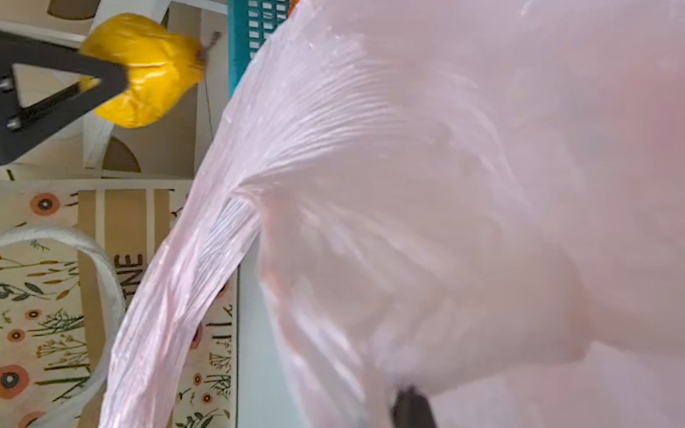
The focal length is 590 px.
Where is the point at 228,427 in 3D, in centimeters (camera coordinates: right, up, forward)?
(-12.0, -21.1, 71.5)

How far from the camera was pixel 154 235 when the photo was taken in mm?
707

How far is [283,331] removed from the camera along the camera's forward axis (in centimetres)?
10.3

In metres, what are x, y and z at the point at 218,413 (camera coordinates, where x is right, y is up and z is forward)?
(-0.131, -0.196, 0.710)

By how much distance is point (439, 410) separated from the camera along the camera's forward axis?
0.475 ft

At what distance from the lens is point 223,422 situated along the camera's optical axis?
2.337ft

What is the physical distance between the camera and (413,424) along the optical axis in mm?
89

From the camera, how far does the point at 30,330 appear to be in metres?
0.600

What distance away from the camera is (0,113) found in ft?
1.077

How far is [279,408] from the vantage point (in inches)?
25.04

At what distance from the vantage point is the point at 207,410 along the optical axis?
70.5 cm
